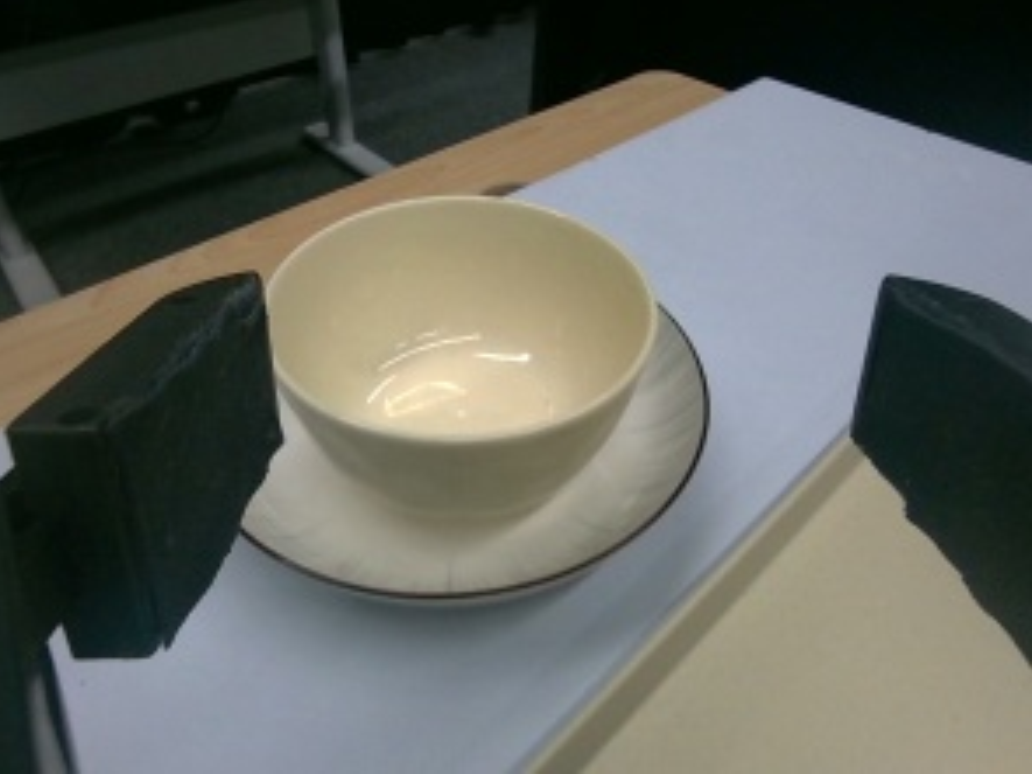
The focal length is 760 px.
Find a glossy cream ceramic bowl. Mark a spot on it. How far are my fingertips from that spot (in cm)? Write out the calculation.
Where the fingertips would meet: pixel (548, 321), depth ~ 10.8 cm
Glossy cream ceramic bowl: pixel (467, 309), depth ~ 29.6 cm
Ahead = object depth - fingertip depth = 29.6 - 10.8 = 18.8 cm
Right of the fingertips ~ -2.3 cm
Down from the fingertips ~ -1.3 cm
Total distance = sqrt(ahead**2 + right**2 + down**2) = sqrt(18.8**2 + (-2.3)**2 + (-1.3)**2) = 19.0 cm
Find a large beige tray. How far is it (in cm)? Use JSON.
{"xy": [830, 663], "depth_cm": 22.3}
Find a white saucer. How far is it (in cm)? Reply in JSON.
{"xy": [320, 520], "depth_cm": 25.0}
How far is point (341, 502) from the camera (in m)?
0.26
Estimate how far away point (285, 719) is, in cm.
21.0
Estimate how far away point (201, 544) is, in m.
0.08
